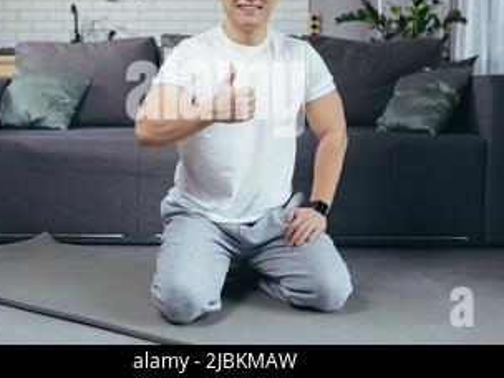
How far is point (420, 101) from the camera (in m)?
3.299
